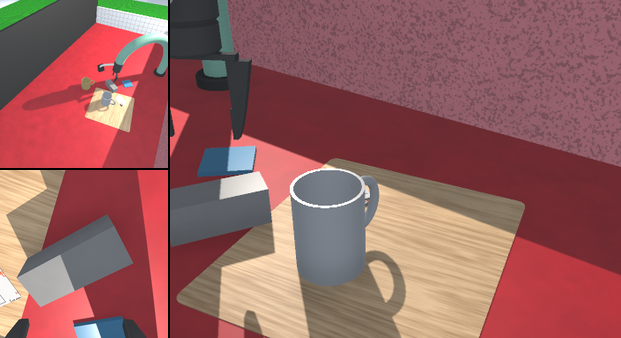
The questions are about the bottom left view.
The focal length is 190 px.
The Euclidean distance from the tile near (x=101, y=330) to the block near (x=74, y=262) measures 14.0 cm.
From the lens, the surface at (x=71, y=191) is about 19.5 cm away.
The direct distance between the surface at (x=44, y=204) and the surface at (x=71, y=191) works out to 3.2 cm.
